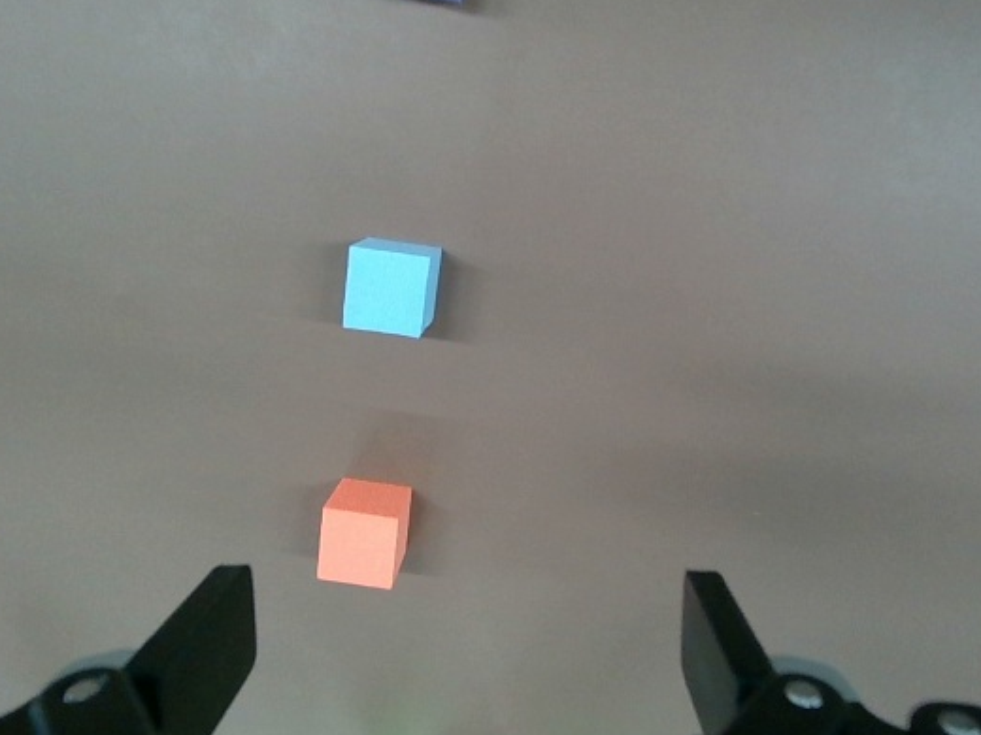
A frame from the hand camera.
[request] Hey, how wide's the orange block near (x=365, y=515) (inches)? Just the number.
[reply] 2.7
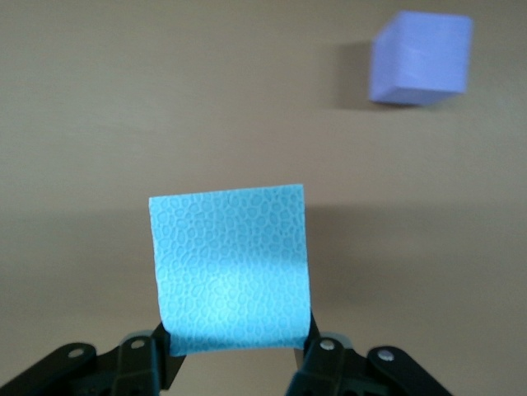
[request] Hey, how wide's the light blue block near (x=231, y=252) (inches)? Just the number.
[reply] 2.2
